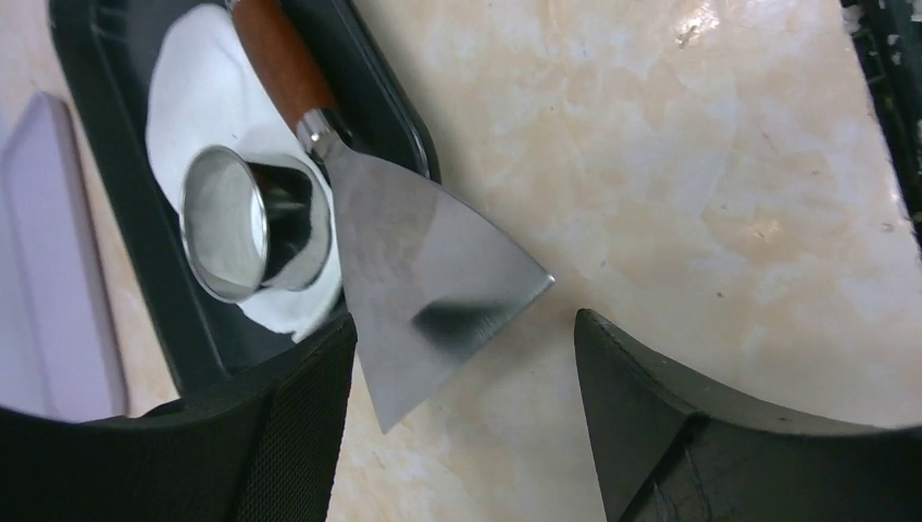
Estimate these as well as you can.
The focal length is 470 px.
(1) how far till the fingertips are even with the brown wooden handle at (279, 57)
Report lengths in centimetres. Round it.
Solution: 10 cm.
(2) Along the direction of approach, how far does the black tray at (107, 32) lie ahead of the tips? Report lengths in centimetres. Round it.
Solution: The black tray at (107, 32): 27 cm.
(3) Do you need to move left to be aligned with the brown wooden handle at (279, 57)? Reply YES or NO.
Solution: YES
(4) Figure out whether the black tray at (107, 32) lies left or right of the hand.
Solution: Looks like left.
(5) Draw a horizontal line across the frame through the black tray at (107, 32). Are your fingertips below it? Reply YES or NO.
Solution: YES.
